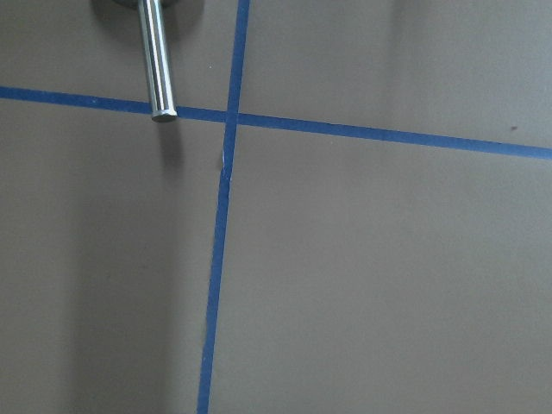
* **the spot at (530,385) z-depth:** 37.9cm.
* **the spot at (23,284) z-depth:** 34.5cm.
* **the spot at (484,235) z-depth:** 37.1cm.
